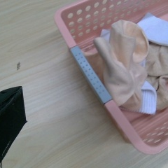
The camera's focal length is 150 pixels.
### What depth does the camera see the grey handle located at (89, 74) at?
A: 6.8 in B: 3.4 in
A

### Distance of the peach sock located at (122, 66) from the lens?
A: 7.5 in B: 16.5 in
A

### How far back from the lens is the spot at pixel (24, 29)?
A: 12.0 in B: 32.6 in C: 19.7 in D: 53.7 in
A

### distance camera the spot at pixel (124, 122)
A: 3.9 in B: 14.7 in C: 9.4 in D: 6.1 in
D

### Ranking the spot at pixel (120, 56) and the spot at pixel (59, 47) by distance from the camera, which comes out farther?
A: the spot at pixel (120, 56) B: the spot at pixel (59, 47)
B

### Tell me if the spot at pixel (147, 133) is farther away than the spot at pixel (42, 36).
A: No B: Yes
A

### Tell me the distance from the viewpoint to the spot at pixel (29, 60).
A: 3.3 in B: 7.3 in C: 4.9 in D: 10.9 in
D

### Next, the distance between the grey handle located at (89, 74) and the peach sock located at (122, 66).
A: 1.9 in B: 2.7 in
A

